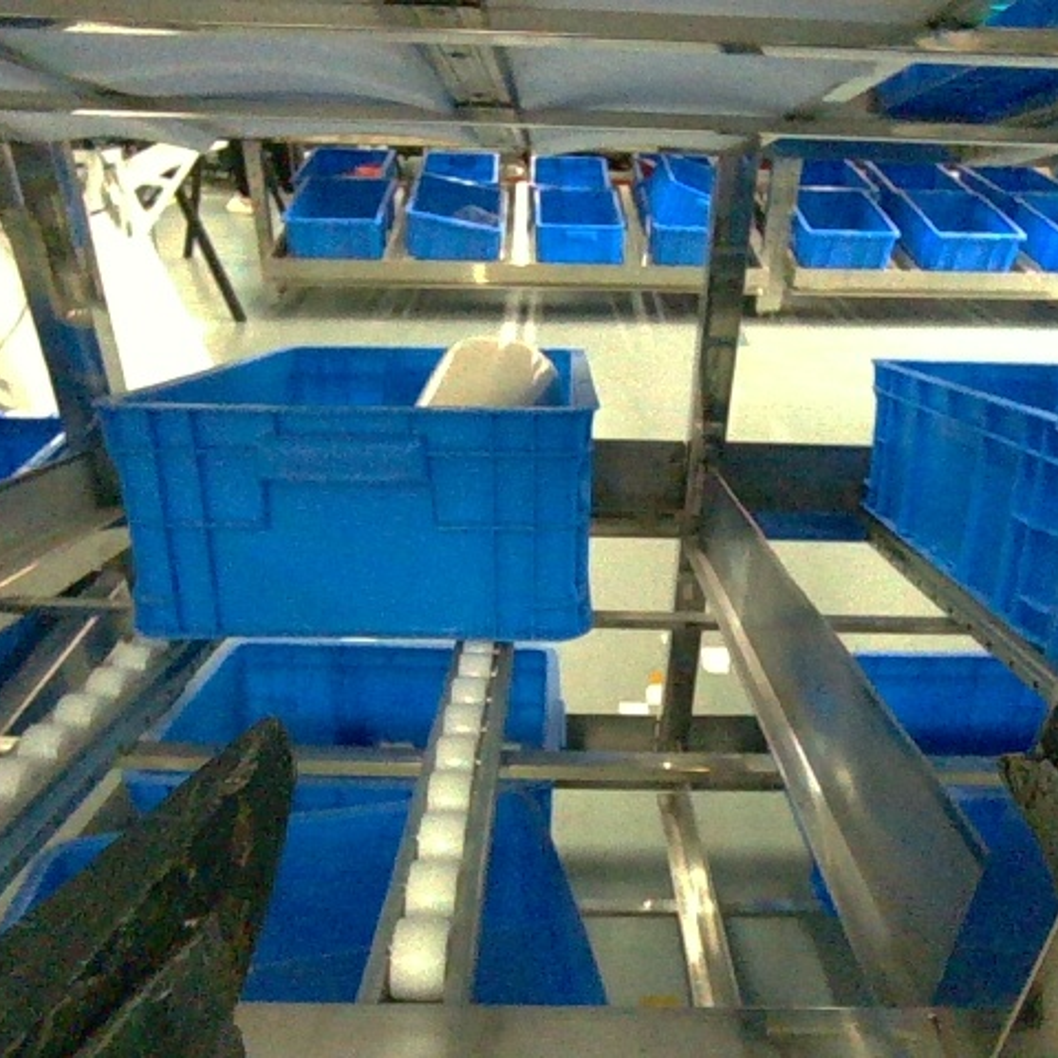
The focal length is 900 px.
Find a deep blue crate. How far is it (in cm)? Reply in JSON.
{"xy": [351, 497], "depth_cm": 57.4}
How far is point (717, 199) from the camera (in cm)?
86.4
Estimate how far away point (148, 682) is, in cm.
58.6
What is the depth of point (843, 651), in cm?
52.1
